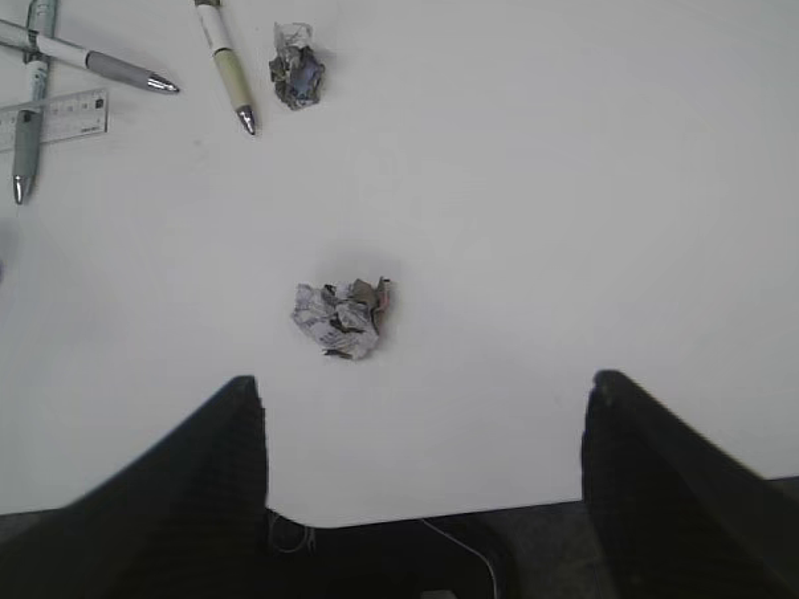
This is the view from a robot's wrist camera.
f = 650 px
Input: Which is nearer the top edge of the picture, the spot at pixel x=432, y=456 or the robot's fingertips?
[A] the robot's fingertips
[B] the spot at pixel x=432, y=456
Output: [A]
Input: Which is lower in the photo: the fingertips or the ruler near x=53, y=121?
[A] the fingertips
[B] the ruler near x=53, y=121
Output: [A]
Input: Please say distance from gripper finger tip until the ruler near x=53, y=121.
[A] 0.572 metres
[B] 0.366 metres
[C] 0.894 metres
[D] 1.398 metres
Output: [B]
